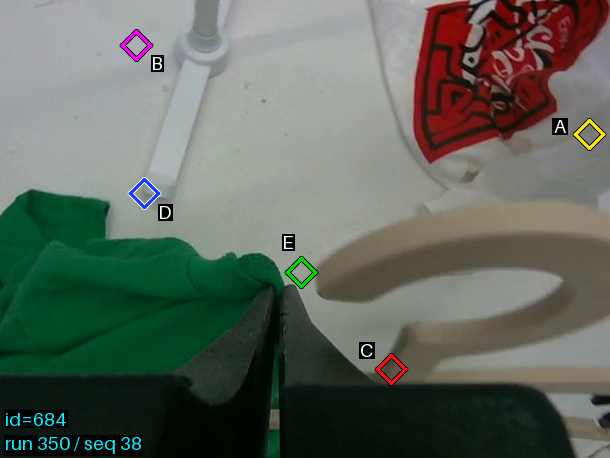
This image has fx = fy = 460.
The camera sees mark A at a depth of 13.7 in.
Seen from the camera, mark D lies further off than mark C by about 12.1 in.
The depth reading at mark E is 18.6 in.
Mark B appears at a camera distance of 20.3 in.
